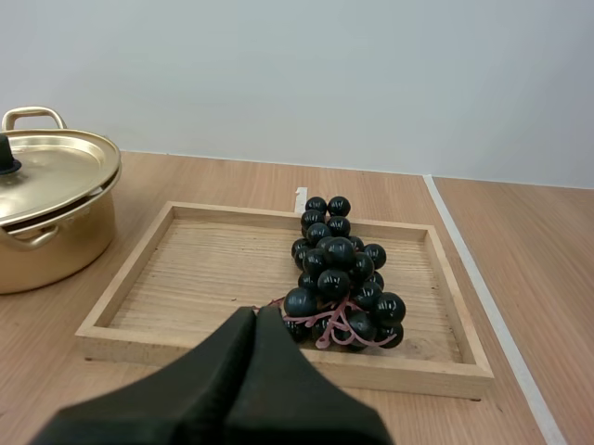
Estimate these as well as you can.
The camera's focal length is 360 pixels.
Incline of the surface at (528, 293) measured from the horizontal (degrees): 0
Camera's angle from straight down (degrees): 54
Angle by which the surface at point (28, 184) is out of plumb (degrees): 84
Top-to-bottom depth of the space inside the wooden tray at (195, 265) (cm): 1.6
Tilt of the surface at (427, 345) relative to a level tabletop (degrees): 1
